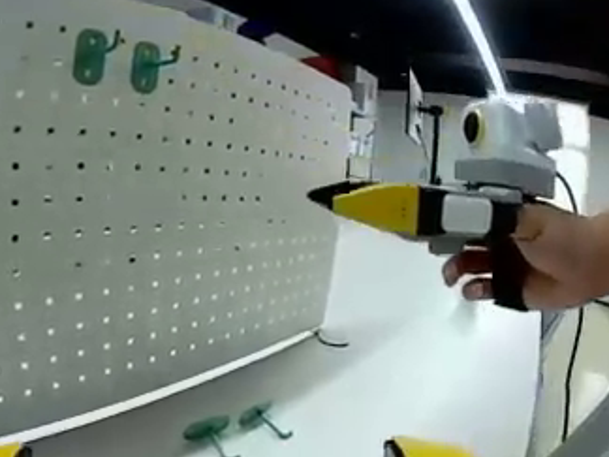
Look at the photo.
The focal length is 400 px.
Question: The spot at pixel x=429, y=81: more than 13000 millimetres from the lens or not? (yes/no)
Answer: No.

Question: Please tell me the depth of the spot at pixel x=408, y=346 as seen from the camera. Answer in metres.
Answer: Roughly 0.604 metres.

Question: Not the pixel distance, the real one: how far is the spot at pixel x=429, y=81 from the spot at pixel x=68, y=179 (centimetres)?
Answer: Roughly 581.8 centimetres.

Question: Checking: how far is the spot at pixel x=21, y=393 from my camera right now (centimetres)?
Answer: Roughly 23.5 centimetres.

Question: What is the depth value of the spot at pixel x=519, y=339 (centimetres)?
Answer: Roughly 70.1 centimetres.

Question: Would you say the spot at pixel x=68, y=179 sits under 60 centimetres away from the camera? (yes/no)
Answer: Yes.

